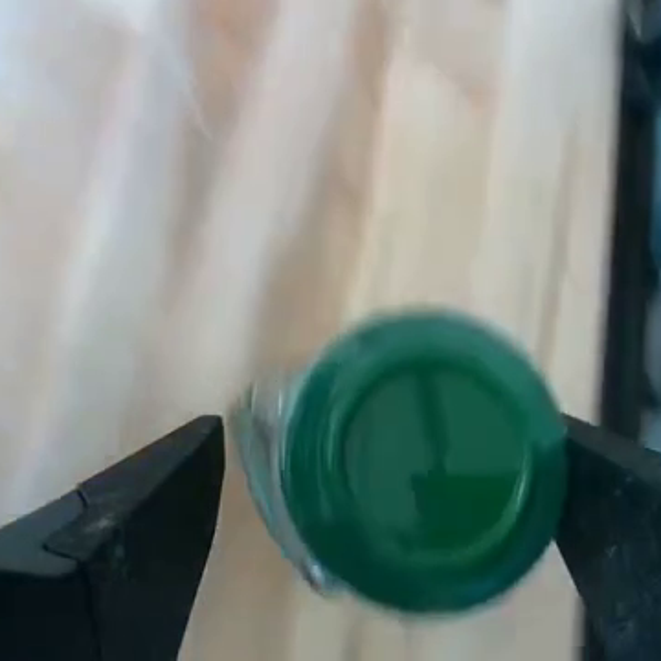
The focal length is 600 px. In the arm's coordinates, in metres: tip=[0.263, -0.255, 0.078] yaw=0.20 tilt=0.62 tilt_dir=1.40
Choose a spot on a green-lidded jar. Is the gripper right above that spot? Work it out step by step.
Green-lidded jar: at (403, 439)
Where the gripper would land: (369, 438)
Offset right in the picture ~ -0.003 m
Offset up in the picture ~ -0.001 m
Picture right, in the arm's axes = (cos(yaw), sin(yaw)) = (cos(0.20), sin(0.20)) = (0.980, 0.199)
Picture up, in the arm's axes = (-sin(yaw), cos(yaw)) = (-0.199, 0.980)
Move = offset right * picture right + offset up * picture up = -0.003 * (0.980, 0.199) + (-0.001) * (-0.199, 0.980) = (-0.003, -0.002) m
Goal = tip + move = (0.263, -0.255) + (-0.003, -0.002) = (0.260, -0.257) m
Length of the move = sqrt((-0.003)**2 + (-0.002)**2) = 0.004 m
Lined up (within 0.02 m)? 0.004 < 0.02, so yes
